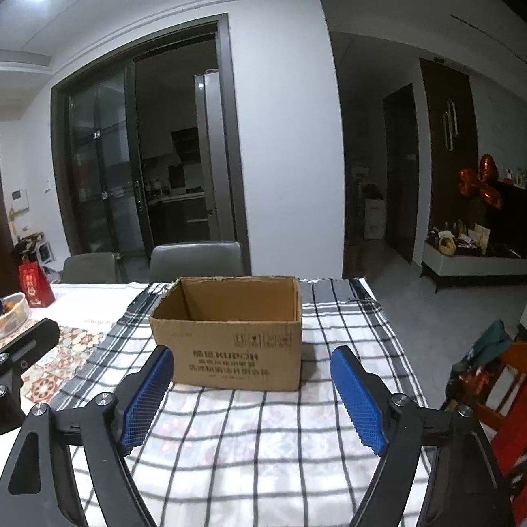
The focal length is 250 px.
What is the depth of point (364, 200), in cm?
320.0
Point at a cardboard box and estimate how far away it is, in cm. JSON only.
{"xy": [229, 332], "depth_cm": 34.6}
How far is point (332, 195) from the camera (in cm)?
135.9
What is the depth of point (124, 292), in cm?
80.9
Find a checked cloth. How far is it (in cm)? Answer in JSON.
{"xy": [236, 458], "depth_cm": 28.9}
